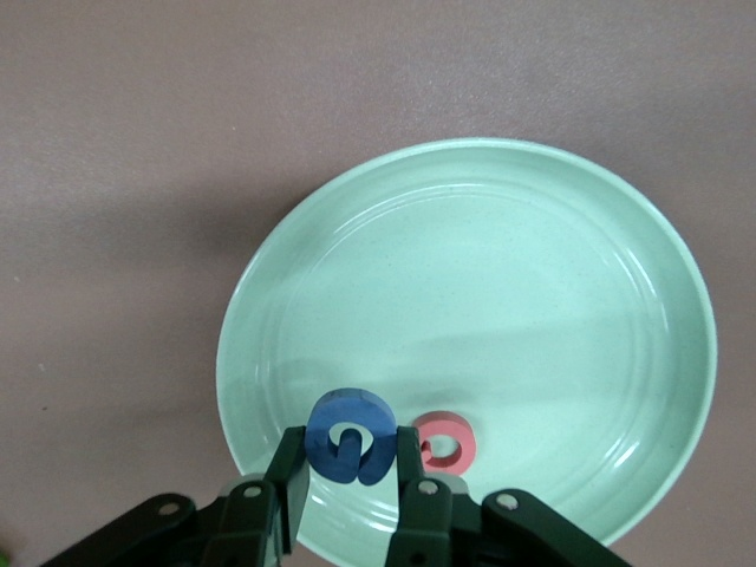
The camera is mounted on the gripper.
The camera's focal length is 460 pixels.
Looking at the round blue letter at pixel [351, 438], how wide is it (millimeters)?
Something like 29 mm.
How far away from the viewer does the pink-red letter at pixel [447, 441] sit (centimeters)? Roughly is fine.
Close to 21 cm.
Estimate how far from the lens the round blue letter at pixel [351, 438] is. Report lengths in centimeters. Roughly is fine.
I'd say 15 cm.
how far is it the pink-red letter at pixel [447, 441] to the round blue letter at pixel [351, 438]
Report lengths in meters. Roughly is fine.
Straight line: 0.07 m.
